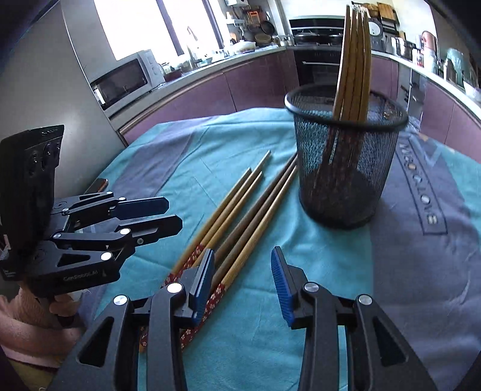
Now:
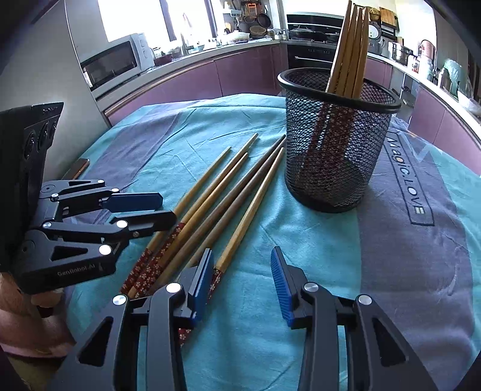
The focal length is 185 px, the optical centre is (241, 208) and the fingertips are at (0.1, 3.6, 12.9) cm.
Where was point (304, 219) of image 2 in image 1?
[317, 237]
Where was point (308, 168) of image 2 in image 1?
[320, 187]
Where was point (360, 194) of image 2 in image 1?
[372, 209]
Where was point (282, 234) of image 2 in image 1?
[297, 253]
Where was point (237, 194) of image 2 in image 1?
[253, 215]
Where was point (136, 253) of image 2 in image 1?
[161, 274]
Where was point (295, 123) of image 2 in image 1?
[305, 143]
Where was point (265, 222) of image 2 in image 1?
[279, 241]
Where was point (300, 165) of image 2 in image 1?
[312, 184]
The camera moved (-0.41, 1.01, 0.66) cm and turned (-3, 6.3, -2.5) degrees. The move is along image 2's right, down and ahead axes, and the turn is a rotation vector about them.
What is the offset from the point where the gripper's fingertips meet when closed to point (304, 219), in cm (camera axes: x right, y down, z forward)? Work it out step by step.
In image 1: (317, 237)
Lens distortion: too large to triangulate
Estimated depth ≈ 14.0 cm
Right of the camera ≈ 5.0 cm
Down from the camera ≈ 0.9 cm
Offset = (right, down, depth) - fingertips = (5.0, 0.9, 14.0) - (0.1, 3.6, 12.9) = (4.9, -2.7, 1.1) cm
Between the fingers? no
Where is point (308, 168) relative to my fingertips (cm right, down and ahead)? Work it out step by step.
In image 1: (320, 187)
Lens distortion: too large to triangulate
Estimated depth ≈ 12.7 cm
Right of the camera ≈ 4.9 cm
Down from the camera ≈ -2.9 cm
Offset = (right, down, depth) - fingertips = (4.9, -2.9, 12.7) - (0.1, 3.6, 12.9) = (4.8, -6.5, -0.2) cm
Between the fingers? no
